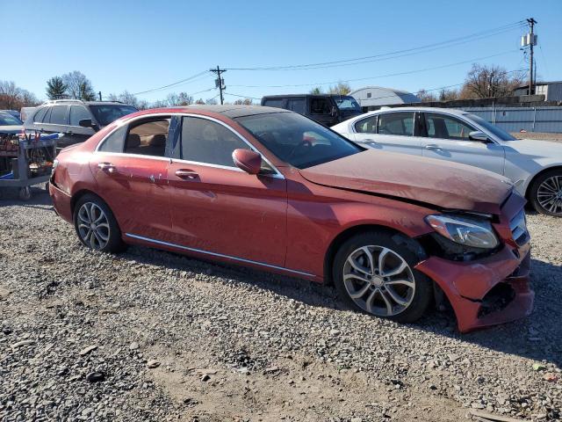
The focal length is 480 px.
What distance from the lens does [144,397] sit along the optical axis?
278 centimetres

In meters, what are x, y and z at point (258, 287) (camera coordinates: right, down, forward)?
(-0.21, 0.70, 4.37)

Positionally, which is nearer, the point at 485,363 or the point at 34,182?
the point at 485,363

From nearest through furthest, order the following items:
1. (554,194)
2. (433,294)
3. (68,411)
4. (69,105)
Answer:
1. (68,411)
2. (433,294)
3. (554,194)
4. (69,105)

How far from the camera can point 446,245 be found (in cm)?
330

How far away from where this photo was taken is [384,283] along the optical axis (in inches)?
140

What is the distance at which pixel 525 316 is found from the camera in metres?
3.38

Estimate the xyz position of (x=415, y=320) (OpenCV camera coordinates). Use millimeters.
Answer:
(996, 808, 3514)

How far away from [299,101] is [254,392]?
1394 cm

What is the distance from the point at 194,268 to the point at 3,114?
14.0 metres

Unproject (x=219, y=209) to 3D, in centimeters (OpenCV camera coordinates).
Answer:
(-55, -1, 421)

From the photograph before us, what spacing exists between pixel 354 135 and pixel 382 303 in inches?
204

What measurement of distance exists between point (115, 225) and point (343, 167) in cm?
262

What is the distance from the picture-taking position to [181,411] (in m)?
2.67

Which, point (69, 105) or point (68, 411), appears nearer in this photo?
point (68, 411)

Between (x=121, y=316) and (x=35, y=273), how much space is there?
1.54 metres

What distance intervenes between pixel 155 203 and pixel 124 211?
0.51 meters

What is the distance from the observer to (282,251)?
3930 mm

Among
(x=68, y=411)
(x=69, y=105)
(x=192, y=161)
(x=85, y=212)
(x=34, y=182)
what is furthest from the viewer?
(x=69, y=105)

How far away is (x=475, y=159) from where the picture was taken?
7211 millimetres

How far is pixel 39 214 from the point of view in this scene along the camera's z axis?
7727mm

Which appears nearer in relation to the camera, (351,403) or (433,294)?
(351,403)

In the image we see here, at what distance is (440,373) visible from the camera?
2.98 metres
